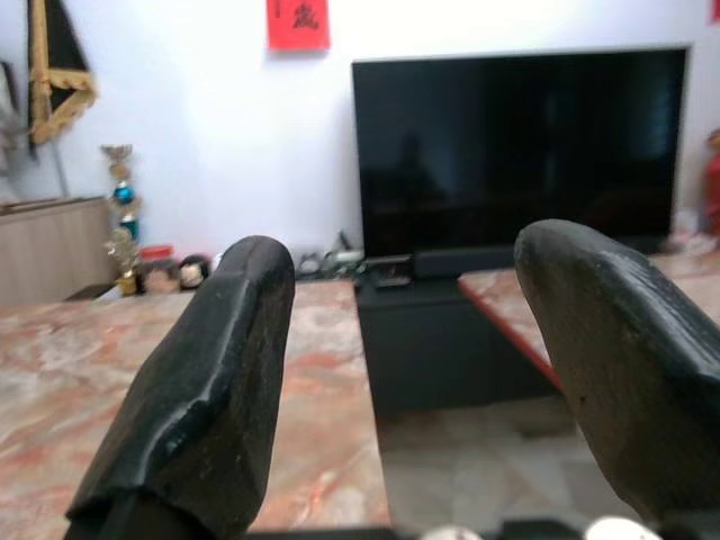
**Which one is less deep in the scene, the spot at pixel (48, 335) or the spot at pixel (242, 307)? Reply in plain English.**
Of the spot at pixel (48, 335) and the spot at pixel (242, 307), the lower depth value goes to the spot at pixel (242, 307).

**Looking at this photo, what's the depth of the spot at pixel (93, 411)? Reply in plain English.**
The spot at pixel (93, 411) sits 48 cm from the camera.

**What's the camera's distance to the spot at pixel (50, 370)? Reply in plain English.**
The z-distance from the camera to the spot at pixel (50, 370) is 59 cm.

